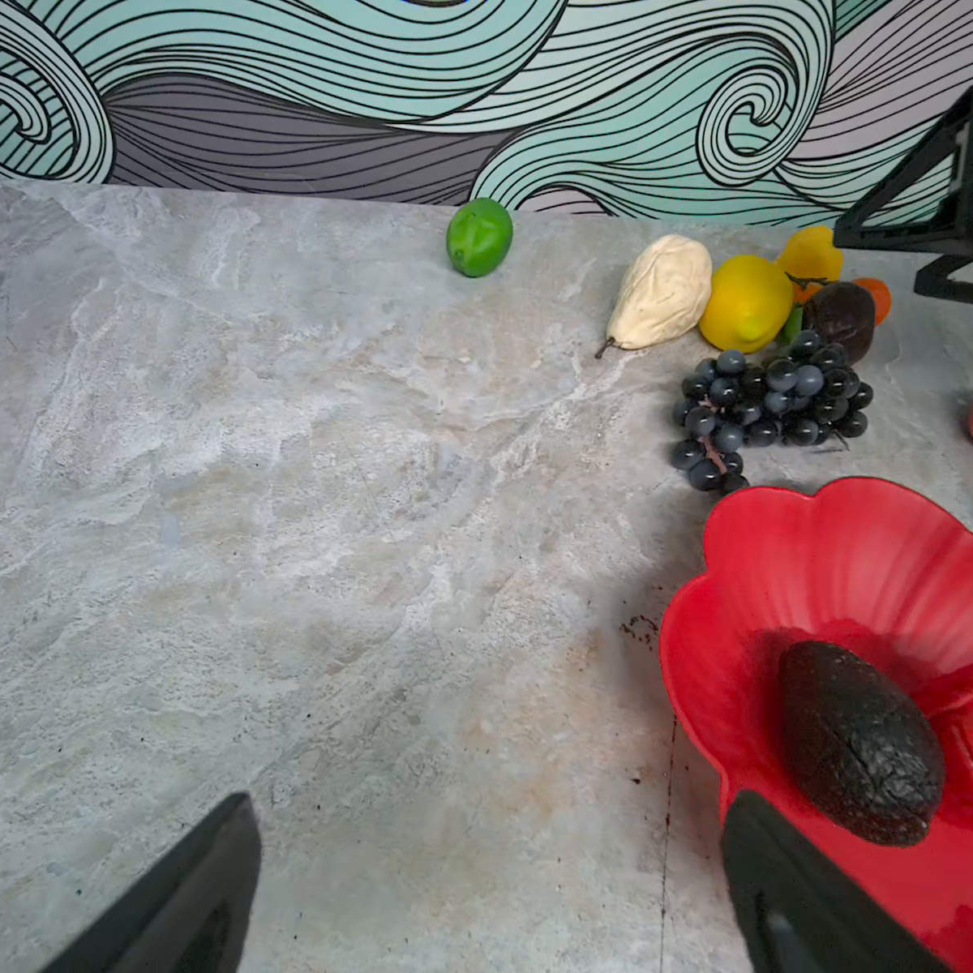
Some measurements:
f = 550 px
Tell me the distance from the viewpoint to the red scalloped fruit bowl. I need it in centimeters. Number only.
31.1
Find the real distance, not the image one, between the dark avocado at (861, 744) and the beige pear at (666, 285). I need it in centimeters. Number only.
31.4
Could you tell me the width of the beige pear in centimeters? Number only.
6.6
